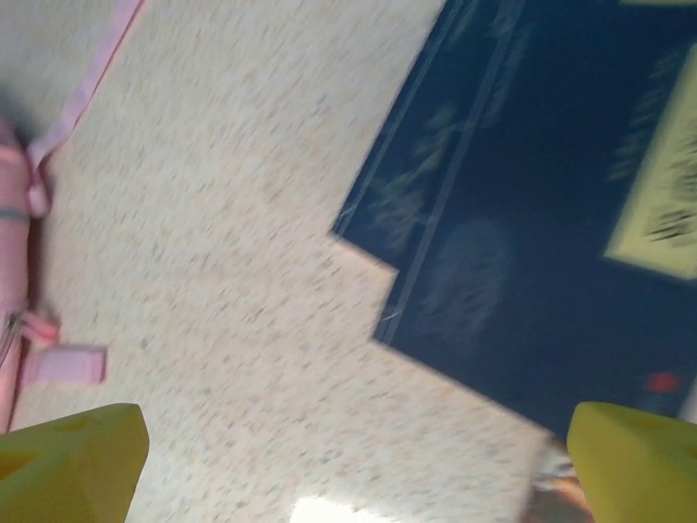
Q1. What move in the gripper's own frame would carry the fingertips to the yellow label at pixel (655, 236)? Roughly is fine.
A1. 118 mm to the right, 9 mm up and 86 mm forward.

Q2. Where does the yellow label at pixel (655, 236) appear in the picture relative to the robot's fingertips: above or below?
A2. Above.

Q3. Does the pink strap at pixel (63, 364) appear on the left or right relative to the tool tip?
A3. Left.

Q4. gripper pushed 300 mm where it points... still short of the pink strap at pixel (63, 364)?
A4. No.

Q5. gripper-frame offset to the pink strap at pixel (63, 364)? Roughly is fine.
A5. 249 mm to the left, 164 mm down and 219 mm forward.

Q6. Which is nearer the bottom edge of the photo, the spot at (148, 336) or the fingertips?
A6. The fingertips.

